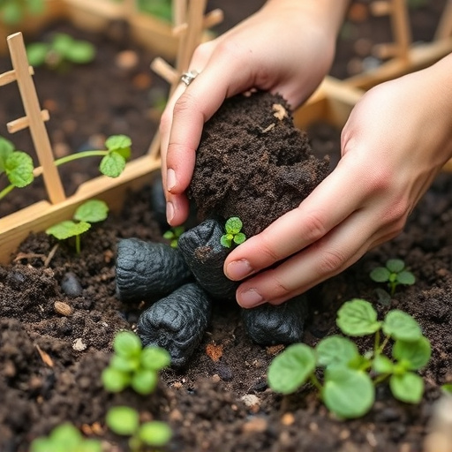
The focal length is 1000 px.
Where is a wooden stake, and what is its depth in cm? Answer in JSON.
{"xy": [35, 117], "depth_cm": 66.6}
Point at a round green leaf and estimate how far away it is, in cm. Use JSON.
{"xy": [348, 392], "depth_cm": 52.7}
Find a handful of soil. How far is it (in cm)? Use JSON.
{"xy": [252, 162], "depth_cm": 62.7}
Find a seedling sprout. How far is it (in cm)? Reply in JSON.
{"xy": [354, 365], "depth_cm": 55.2}
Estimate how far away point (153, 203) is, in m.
0.720
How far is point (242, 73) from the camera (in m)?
0.658
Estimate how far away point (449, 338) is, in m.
0.619
